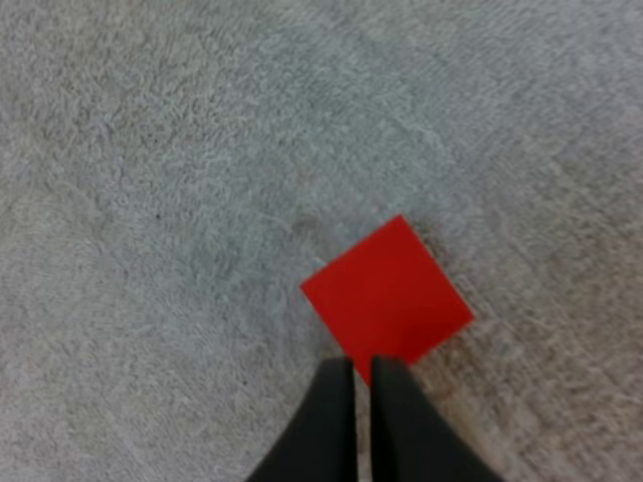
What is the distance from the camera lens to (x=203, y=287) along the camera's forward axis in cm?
20.8

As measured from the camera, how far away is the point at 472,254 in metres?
0.199

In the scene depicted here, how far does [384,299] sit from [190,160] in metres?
0.091

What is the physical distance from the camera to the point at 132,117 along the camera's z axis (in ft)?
0.709

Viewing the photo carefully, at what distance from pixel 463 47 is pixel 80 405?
177 millimetres

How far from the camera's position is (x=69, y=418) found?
0.684 ft

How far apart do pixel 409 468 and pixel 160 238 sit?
15.7cm

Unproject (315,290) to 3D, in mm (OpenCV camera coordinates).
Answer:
(-3, 11, 167)

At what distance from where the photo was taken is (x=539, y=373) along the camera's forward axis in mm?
194

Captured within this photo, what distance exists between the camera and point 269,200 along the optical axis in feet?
0.684

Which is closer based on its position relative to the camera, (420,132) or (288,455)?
(288,455)

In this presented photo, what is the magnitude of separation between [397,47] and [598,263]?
0.098 meters

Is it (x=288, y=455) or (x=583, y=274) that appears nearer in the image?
(x=288, y=455)

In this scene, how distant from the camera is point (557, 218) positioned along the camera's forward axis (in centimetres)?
19.8

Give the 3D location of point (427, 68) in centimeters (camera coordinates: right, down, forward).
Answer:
(3.4, -6.2, 20.9)

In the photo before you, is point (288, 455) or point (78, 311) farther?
point (78, 311)

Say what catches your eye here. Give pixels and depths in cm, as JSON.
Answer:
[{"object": "red cube", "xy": [387, 295], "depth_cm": 16.5}]

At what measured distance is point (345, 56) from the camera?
0.212 m
